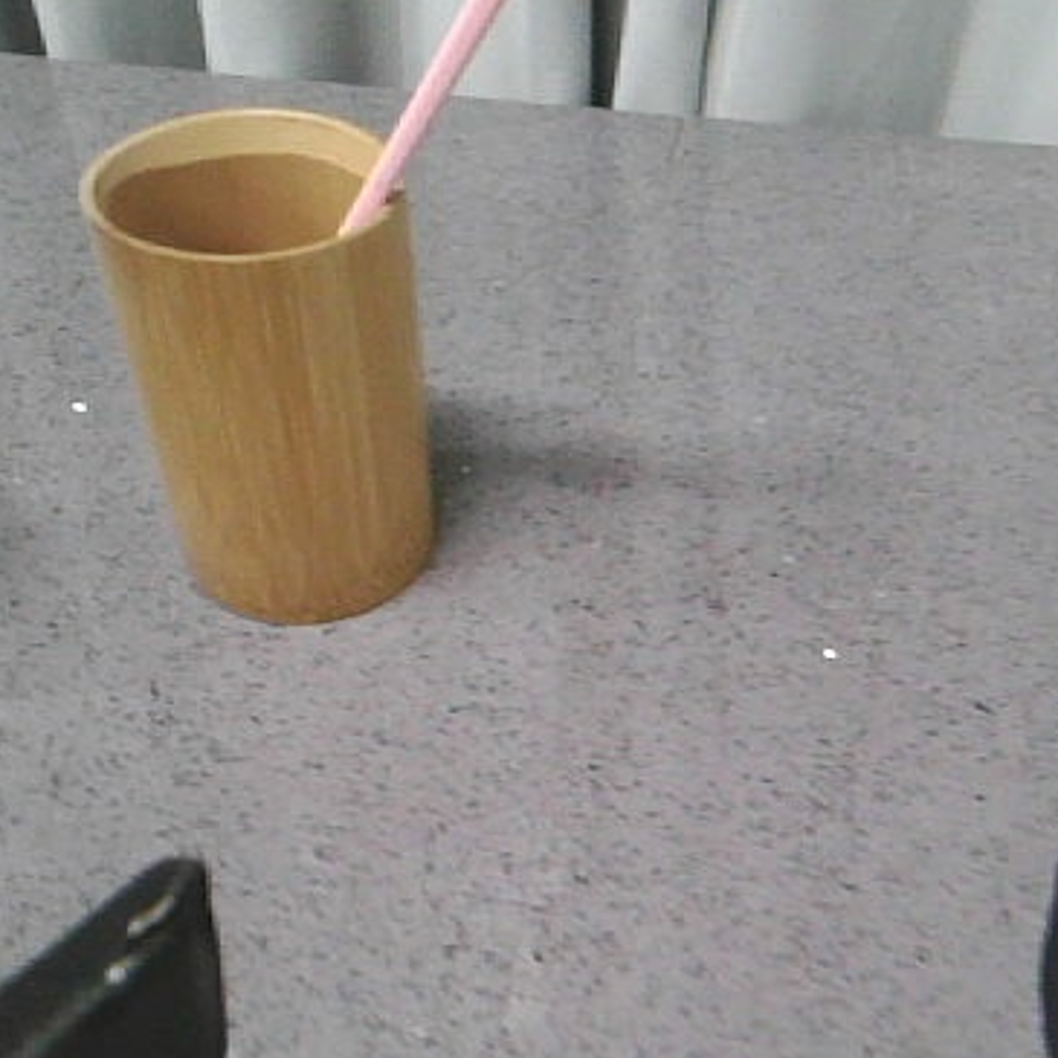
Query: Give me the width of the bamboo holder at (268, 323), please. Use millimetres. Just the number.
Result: 75
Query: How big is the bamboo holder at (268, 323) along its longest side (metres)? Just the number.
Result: 0.148
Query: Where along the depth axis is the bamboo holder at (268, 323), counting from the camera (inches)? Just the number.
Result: 14.0
